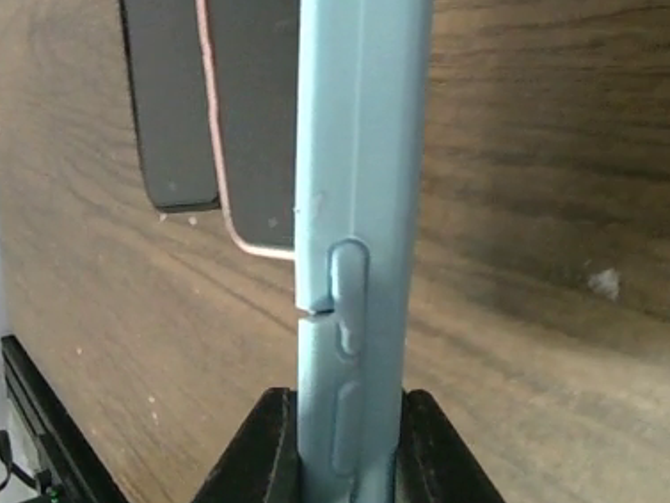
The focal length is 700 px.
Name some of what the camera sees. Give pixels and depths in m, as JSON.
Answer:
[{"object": "case", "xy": [370, 111], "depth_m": 0.062}]

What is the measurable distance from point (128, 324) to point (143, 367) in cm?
2.6

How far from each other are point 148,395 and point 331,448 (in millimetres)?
323

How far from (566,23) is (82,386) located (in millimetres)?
451

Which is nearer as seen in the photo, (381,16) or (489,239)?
(381,16)

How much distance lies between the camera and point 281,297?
238 mm

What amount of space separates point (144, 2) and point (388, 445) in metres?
0.241

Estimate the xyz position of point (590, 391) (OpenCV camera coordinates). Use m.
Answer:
(0.051, 0.028, 0.141)

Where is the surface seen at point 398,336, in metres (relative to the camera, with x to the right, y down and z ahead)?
(0.006, 0.008, 0.071)

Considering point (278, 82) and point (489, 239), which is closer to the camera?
point (489, 239)

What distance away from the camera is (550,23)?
132mm

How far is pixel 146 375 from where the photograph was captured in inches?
14.75

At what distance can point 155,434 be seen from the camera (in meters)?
0.376

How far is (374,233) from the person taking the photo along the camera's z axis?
6.6 cm

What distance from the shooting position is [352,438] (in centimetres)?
7.4

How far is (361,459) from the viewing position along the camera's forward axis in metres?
0.075

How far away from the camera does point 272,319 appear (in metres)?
0.246

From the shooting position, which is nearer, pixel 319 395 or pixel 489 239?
pixel 319 395
